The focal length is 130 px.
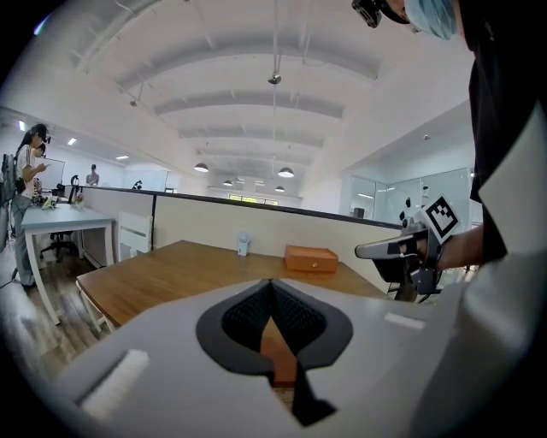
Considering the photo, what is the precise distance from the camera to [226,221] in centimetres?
70.9

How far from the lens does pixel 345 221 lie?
0.720 m

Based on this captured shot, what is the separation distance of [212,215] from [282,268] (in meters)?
0.485

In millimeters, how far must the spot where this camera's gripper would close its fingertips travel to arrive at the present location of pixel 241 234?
578

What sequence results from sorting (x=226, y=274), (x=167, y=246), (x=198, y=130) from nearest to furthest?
(x=226, y=274)
(x=167, y=246)
(x=198, y=130)

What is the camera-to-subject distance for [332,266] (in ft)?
1.877

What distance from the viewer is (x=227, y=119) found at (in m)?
3.289

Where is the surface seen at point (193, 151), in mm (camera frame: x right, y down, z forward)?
(-3429, -2857, 4761)

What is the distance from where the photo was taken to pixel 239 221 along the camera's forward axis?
710 mm

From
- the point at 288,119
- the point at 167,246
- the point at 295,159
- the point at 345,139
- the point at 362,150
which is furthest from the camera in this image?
the point at 295,159

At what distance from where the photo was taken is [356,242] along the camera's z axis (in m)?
0.724

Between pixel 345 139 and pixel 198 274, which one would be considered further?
pixel 345 139

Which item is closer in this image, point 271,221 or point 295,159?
point 271,221

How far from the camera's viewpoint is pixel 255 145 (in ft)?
14.899

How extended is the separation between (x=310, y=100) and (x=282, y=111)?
2.680 feet

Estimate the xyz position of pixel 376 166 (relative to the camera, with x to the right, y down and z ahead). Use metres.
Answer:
(3.015, -1.476, 2.994)

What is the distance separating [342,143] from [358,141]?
79.1 cm

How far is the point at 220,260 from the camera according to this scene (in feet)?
1.794

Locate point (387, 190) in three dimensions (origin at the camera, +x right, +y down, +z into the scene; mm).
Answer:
(4021, -941, 3569)

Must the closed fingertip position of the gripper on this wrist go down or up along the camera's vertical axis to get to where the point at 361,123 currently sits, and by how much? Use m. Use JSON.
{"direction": "up", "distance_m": 1.971}

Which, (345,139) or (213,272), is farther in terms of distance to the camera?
(345,139)

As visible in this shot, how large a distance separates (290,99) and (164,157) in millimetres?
4257

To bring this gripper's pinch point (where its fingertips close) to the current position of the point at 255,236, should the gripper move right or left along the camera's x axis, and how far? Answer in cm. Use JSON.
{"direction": "left", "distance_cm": 10.5}

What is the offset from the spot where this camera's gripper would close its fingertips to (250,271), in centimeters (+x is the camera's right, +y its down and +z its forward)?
(-9.5, 16.7, 38.5)

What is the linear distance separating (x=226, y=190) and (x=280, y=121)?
12.434ft

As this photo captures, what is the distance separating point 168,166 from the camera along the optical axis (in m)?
3.720

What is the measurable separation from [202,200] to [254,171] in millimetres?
5477
